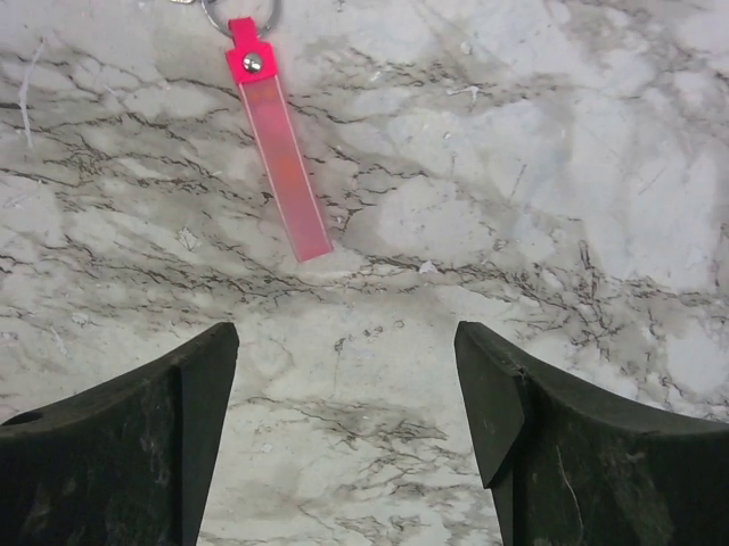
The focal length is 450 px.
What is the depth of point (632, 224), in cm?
26.1
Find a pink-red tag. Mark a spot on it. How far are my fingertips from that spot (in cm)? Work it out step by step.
Where the fingertips would meet: pixel (346, 330), depth ≈ 14.9 cm
Pink-red tag: pixel (262, 96), depth ≈ 19.1 cm
Ahead = object depth - fingertip depth = 19.1 - 14.9 = 4.2 cm
Right of the fingertips ≈ -3.8 cm
Down from the fingertips ≈ -9.5 cm
Distance = sqrt(ahead^2 + right^2 + down^2) = sqrt(4.2^2 + (-3.8)^2 + (-9.5)^2) = 11.1 cm
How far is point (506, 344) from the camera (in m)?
0.121
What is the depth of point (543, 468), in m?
0.080
